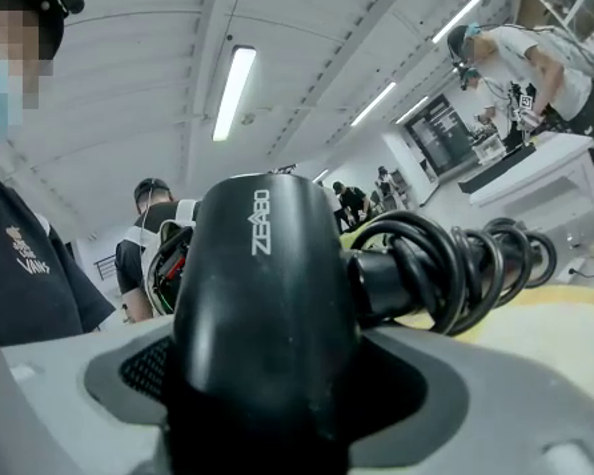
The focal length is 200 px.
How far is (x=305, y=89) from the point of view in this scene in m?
2.87

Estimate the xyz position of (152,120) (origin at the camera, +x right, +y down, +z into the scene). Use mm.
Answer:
(-1718, -1421, 1819)

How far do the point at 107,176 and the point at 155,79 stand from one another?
1.70 metres

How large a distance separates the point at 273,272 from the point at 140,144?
308.9 cm

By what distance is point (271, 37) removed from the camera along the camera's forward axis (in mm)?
1648

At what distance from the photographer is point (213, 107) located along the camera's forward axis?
2.18m

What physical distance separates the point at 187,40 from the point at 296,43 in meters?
1.35

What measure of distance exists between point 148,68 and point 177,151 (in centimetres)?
151.5

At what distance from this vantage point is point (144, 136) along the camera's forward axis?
77.11 inches

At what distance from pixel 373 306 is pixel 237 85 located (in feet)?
7.54

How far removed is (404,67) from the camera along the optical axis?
133.57 inches

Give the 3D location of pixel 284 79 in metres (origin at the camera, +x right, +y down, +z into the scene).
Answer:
(-0.111, -2.269, 2.415)

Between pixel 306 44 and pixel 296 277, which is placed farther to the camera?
pixel 306 44

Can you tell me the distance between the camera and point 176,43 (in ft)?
3.81

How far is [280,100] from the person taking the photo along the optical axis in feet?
9.31

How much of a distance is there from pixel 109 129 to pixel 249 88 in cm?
186.6

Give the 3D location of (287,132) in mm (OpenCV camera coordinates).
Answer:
(-159, -2137, 3794)

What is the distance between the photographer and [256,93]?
2417mm

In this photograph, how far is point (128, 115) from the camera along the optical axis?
153.0cm
